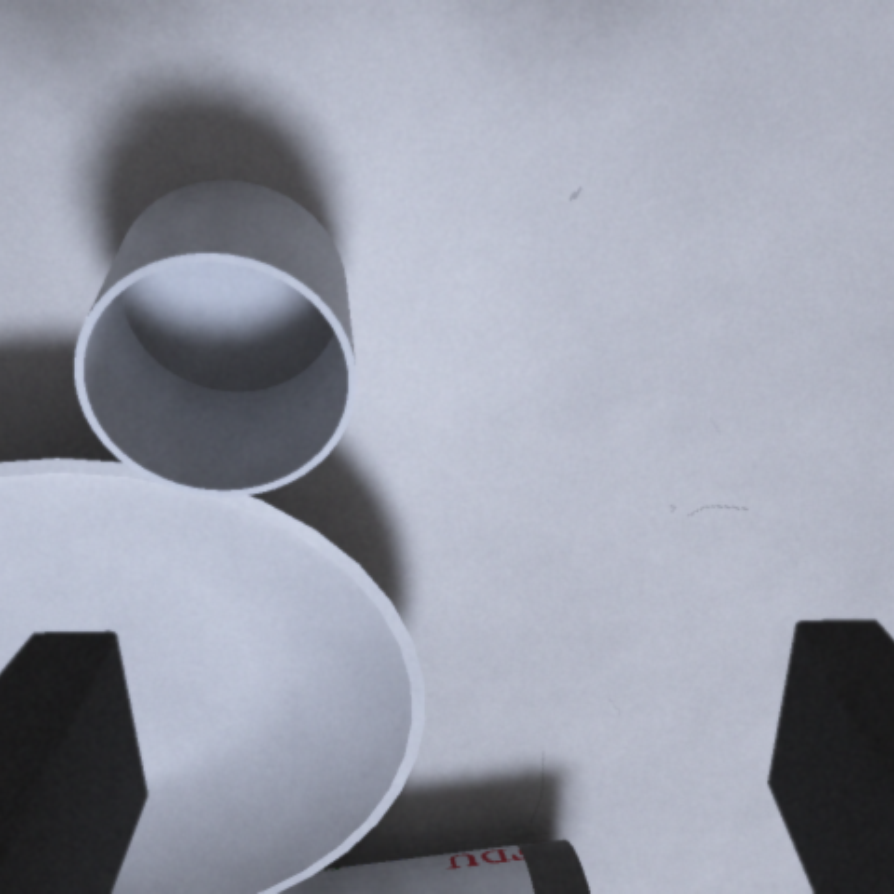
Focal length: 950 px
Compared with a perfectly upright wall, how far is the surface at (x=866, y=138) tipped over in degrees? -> 90
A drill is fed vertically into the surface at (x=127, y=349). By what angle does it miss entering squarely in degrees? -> 90
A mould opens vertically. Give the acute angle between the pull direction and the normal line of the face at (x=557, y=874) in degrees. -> 77
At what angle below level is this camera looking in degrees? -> 58
